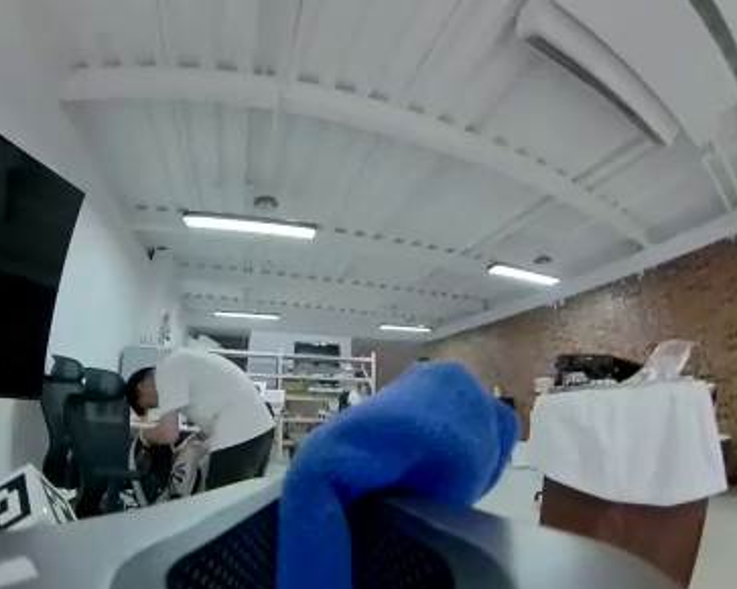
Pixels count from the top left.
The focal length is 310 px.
How far into the scene is the spot at pixel (126,155), counting from the camera?
2.0m.
Guess how far the spot at pixel (380,118) is from the lens.
1.9m.
Estimate the camera's range to the spot at pixel (407,240).
3.8m.
So how far is the spot at pixel (380,118) from the blue cloth at (319,563)?
2.3m.
What is the direct line distance between the spot at pixel (236,311) and the spot at pixel (63,457)?
3.5m.
Which has more distance from the camera: the spot at pixel (277,325) or the blue cloth at (319,563)?
The spot at pixel (277,325).
